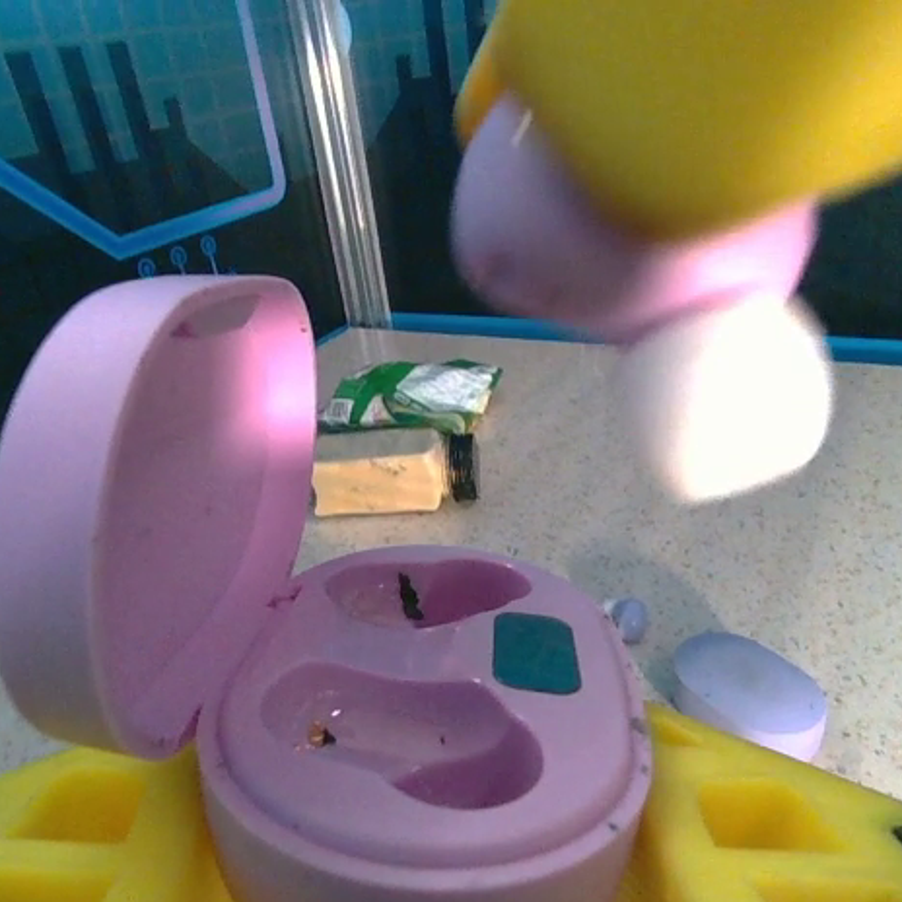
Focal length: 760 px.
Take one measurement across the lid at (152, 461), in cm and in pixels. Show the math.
Physical span ~ 3.6 cm
Edges: (114, 749), (177, 277)
Span in the image = sqrt((177 - 114)**2 + (749 - 277)**2) = 476 px
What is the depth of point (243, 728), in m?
0.062
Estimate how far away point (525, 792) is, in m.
0.062
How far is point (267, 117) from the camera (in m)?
0.732
